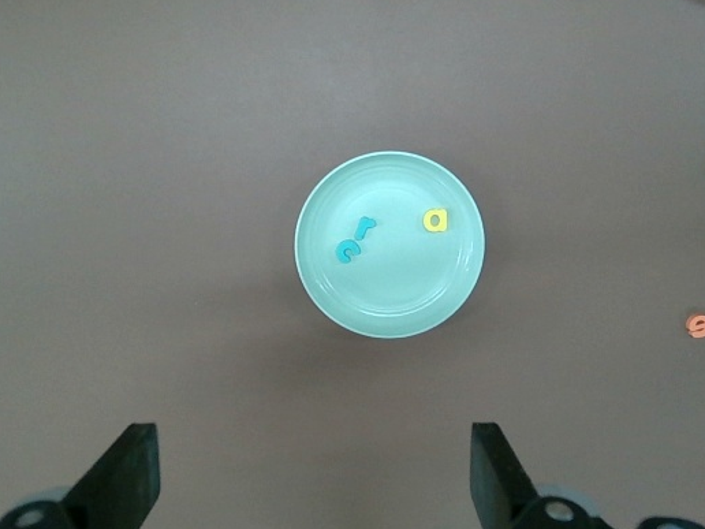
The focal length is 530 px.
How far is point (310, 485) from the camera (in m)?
0.614
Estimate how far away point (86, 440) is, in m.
0.605
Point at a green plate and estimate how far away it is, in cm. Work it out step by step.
Position in the image: (387, 265)
Opposite edges: (295, 244), (484, 244)
Apparent size = 484 - 295 = 189 px
Real size ≈ 19.6 cm
Depth = focal length * real size / apparent size = 530 * 19.6 / 189 = 55.0 cm
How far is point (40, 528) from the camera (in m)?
0.100
